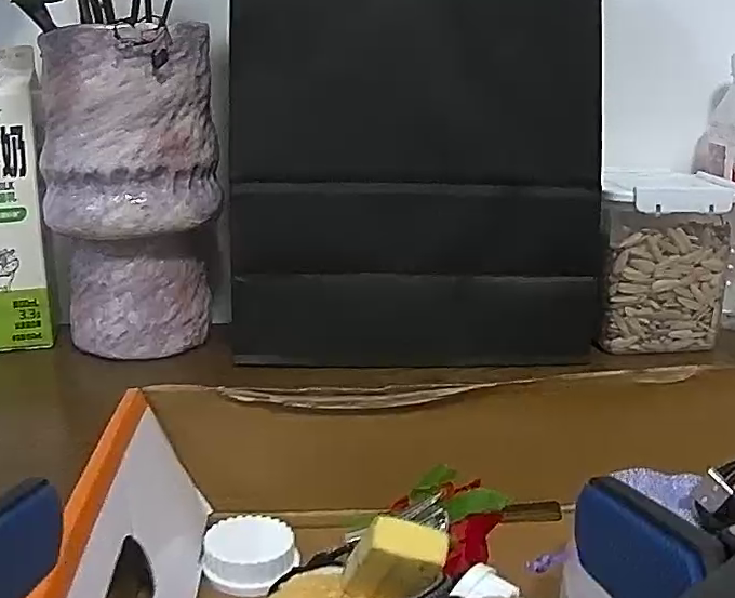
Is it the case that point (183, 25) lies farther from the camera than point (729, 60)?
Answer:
No
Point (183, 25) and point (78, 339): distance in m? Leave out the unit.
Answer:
0.243
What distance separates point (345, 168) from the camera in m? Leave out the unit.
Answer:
0.533
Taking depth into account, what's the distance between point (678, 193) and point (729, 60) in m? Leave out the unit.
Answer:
0.176
